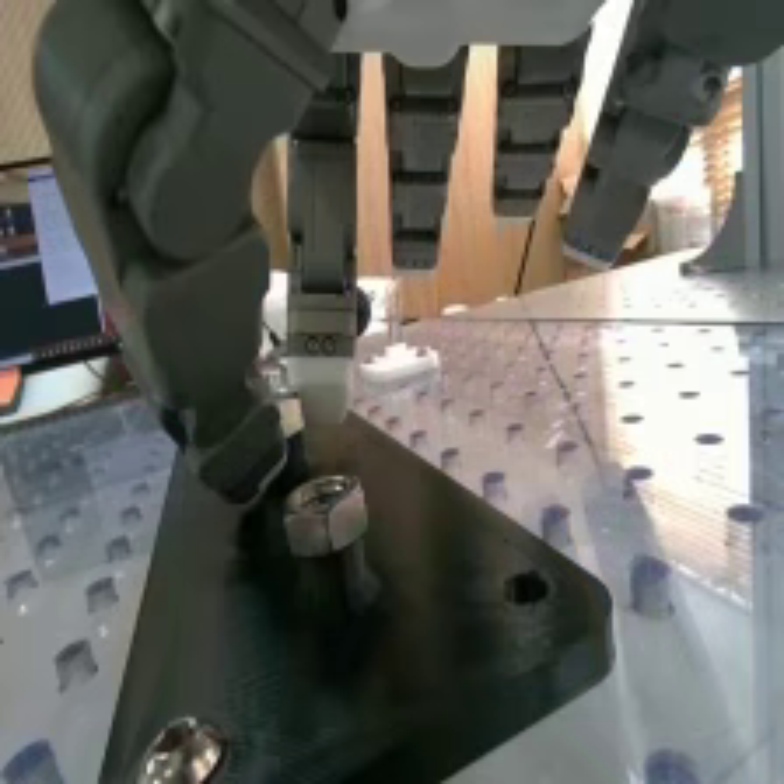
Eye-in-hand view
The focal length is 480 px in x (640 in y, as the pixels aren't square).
### How wide do my fingers need to spread to hold the larger nut?
about 13 mm

### From where this photo was taken, how far away is the larger nut?
about 72 mm

